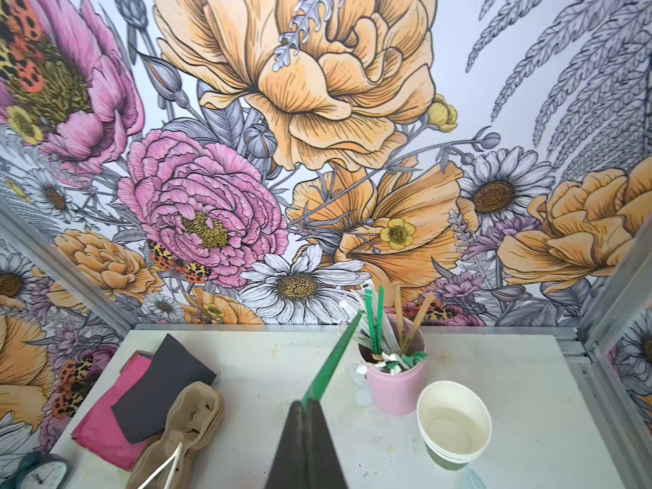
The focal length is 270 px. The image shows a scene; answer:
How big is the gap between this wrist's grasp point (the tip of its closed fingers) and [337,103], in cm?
36.3

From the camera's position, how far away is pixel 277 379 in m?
0.601

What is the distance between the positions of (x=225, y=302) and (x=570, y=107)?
716 mm

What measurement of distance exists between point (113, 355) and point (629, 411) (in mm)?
1229

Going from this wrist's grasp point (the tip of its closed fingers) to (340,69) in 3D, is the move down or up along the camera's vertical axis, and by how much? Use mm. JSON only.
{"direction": "up", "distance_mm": 255}

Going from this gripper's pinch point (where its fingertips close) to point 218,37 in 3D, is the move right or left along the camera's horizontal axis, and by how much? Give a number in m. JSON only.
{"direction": "left", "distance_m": 0.126}

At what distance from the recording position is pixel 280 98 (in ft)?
1.240

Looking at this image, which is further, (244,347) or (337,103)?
(244,347)

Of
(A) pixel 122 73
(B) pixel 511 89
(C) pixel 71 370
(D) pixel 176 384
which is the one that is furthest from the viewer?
(C) pixel 71 370

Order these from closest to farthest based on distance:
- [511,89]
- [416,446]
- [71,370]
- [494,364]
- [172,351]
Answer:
[511,89]
[416,446]
[494,364]
[172,351]
[71,370]

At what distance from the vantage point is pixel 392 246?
0.509m

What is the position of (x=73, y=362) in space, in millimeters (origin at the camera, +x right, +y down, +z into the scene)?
(-707, 306, 694)

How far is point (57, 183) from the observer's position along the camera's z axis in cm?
52.2

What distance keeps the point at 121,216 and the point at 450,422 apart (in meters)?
0.730

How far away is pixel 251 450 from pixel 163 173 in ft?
1.705

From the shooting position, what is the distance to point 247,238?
0.547 metres

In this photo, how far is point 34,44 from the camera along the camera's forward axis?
370mm

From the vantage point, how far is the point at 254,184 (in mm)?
468

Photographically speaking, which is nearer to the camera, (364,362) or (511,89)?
(511,89)

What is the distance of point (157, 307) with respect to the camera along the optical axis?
0.781 meters

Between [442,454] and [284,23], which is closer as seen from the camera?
[284,23]

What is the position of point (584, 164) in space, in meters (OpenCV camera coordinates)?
(0.328, -0.095, 0.383)

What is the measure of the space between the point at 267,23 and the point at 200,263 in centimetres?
46.8

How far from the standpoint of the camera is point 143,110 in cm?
41.1

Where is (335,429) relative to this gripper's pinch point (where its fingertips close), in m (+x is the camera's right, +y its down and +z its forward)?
(0.026, 0.275, 0.418)

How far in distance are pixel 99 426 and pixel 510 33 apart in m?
0.950

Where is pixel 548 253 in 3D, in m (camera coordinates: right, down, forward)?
(0.359, 0.015, 0.476)
